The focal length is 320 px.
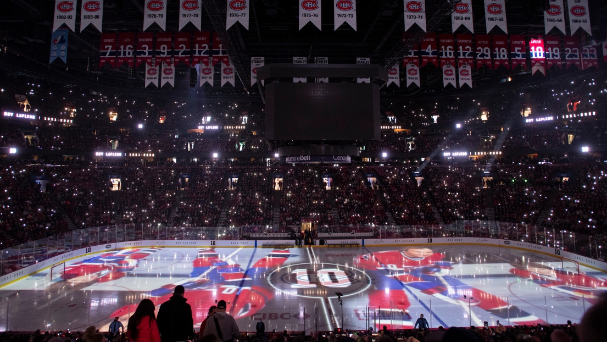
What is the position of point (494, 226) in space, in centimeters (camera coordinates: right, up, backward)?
(1671, -484, -2848)

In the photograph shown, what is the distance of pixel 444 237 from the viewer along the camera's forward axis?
2936cm

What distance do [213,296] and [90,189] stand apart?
83.9 feet

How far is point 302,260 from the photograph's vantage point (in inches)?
937

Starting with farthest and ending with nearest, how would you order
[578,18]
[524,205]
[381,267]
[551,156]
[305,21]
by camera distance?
[551,156], [524,205], [381,267], [578,18], [305,21]

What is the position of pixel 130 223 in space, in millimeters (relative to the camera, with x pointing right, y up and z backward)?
(-16946, -5138, -31812)

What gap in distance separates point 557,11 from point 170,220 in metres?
34.0

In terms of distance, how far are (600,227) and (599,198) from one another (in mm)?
3715

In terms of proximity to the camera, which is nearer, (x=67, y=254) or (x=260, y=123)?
(x=67, y=254)

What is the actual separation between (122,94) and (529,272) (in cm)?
4457

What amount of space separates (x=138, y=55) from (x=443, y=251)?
1014 inches

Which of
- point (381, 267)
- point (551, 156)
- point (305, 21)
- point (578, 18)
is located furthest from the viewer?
point (551, 156)

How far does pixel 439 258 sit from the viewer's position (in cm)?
2397

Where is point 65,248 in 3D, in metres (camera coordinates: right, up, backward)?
(-17.29, -5.60, -23.56)

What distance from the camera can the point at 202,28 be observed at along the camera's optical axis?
2089 centimetres

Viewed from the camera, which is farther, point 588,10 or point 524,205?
point 524,205

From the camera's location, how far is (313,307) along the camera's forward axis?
14336 millimetres

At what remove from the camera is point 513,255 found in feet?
80.7

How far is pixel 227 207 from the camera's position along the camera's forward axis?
35.4 metres

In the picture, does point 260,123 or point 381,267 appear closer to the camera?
point 381,267

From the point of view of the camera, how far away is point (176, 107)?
150 feet

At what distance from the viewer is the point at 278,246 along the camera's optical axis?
29.1 m

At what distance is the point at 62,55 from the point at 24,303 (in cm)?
1272
